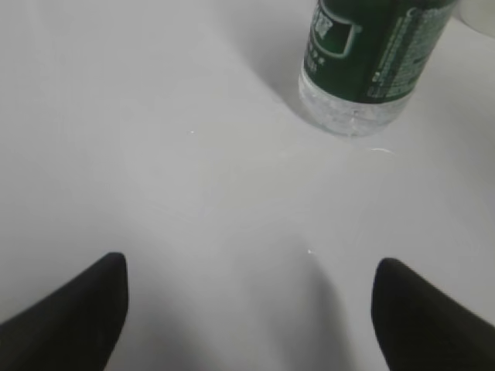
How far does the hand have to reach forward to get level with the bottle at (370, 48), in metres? Around 0.048 metres forward.
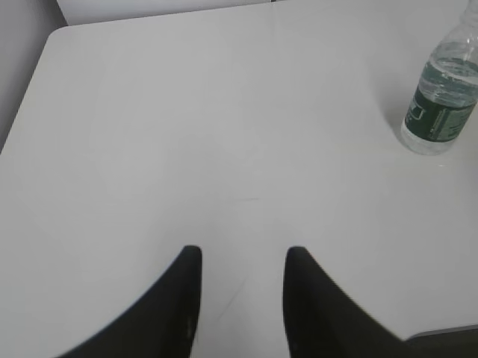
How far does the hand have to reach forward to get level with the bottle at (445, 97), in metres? Around 0.270 metres forward.
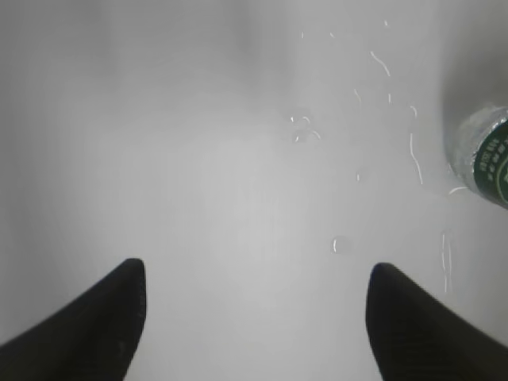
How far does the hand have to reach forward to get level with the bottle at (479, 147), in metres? Around 0.108 metres forward.
